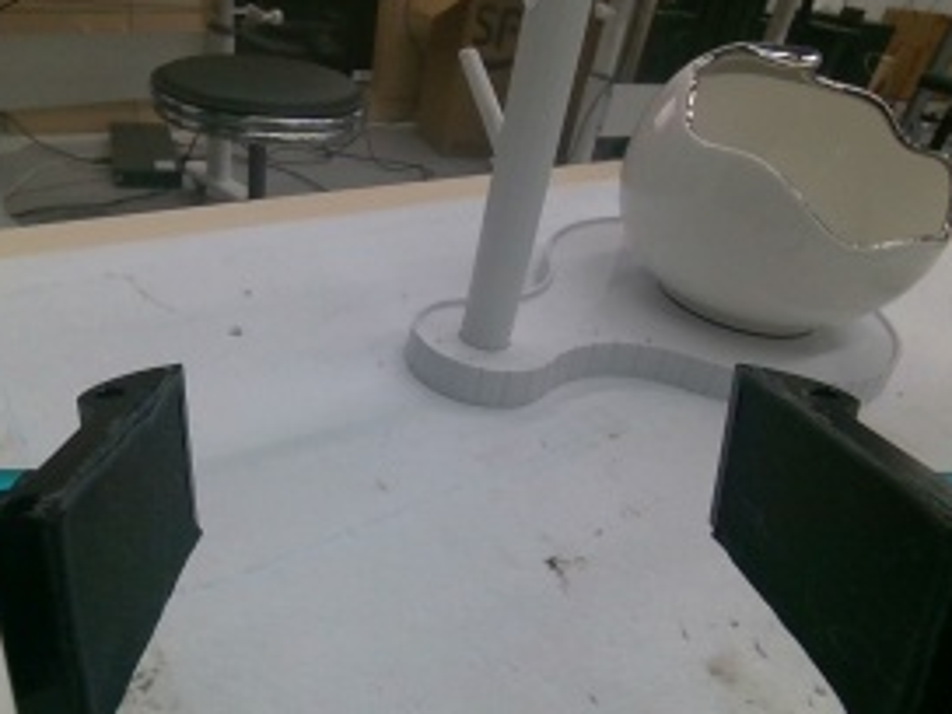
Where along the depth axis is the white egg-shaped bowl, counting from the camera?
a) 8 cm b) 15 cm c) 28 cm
c) 28 cm
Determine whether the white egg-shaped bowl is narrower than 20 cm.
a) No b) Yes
b) Yes
